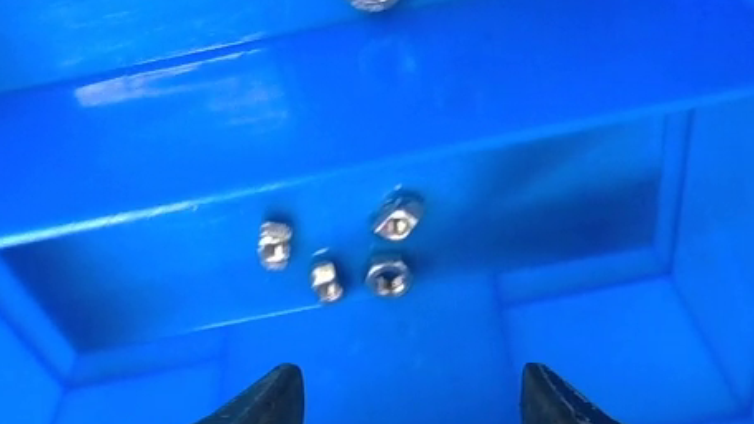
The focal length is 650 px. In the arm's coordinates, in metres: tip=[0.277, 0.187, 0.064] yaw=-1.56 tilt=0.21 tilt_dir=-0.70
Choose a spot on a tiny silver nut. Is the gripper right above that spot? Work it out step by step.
Tiny silver nut: pixel (372, 0)
Where the gripper would land: (390, 256)
Gap right in the image ≈ -0.002 m
Gap up in the image ≈ 0.070 m
Image right, in the arm's axes = (cos(yaw), sin(yaw)) = (cos(-1.56), sin(-1.56)) = (0.011, -1.000)
Image up, in the arm's axes = (-sin(yaw), cos(yaw)) = (1.000, 0.011)
Move = gap right × image right + gap up × image up = -0.002 × (0.011, -1.000) + 0.070 × (1.000, 0.011) = (0.070, 0.003) m
Target = tip + move = (0.277, 0.187) + (0.070, 0.003) = (0.347, 0.190) m
Length of the move = √(0.070² + 0.003²) = 0.070 m
Lined up (within 0.02 m)? 0.070 ≥ 0.02, so no
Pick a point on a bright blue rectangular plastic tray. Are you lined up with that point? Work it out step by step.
Bright blue rectangular plastic tray: pixel (663, 105)
Where the gripper would land: (390, 256)
Gap right in the image ≈ 0.039 m
Gap up in the image ≈ 0.069 m
Image right, in the arm's axes = (cos(yaw), sin(yaw)) = (cos(-1.56), sin(-1.56)) = (0.011, -1.000)
Image up, in the arm's axes = (-sin(yaw), cos(yaw)) = (1.000, 0.011)
Move = gap right × image right + gap up × image up = 0.039 × (0.011, -1.000) + 0.069 × (1.000, 0.011) = (0.069, -0.038) m
Target = tip + move = (0.277, 0.187) + (0.069, -0.038) = (0.346, 0.149) m
Length of the move = √(0.069² + (-0.038)²) = 0.079 m
Lined up (within 0.02 m)? 0.079 ≥ 0.02, so no
